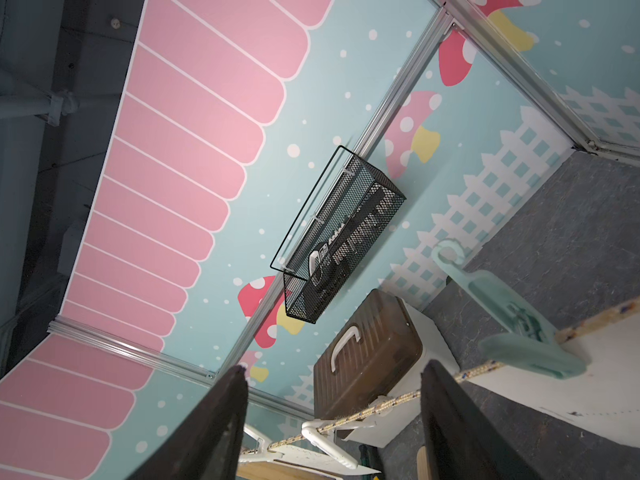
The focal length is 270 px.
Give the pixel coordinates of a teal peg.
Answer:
(530, 341)

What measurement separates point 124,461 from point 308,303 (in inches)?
24.68

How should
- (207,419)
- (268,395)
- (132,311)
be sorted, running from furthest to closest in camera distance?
(268,395) > (132,311) > (207,419)

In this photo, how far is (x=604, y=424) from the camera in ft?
0.532

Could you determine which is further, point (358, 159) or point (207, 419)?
point (358, 159)

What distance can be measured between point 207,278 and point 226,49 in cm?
57.0

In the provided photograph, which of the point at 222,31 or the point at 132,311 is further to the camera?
the point at 132,311

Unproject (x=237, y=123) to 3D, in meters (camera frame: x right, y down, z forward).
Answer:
(-0.192, -0.256, 0.632)

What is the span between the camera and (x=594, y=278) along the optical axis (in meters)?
0.466

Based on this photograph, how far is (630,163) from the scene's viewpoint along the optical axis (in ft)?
1.613

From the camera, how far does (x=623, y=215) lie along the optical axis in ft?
1.530

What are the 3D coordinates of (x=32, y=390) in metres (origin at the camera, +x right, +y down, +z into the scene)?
(-0.745, 0.364, 0.738)

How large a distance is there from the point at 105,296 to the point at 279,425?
0.718 metres

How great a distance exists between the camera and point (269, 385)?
103.2cm

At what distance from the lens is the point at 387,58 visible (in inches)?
22.10

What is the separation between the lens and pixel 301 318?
2.149 ft

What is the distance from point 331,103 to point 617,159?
60.1 centimetres

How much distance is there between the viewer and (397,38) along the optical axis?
1.784 feet
